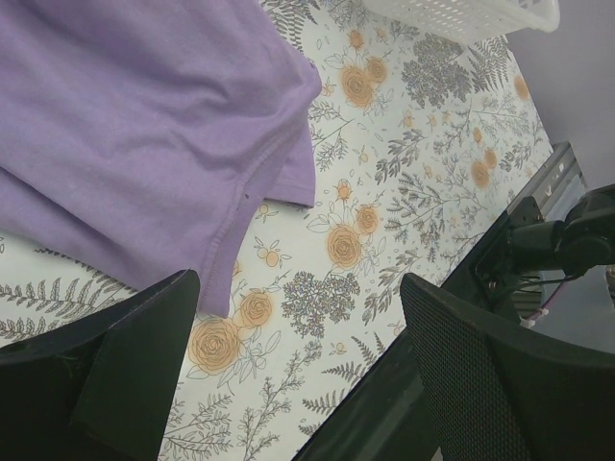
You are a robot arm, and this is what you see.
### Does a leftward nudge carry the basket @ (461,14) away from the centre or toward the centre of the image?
Toward the centre

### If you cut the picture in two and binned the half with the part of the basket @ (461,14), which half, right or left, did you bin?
Right

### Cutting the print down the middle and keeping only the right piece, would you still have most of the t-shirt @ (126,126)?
No

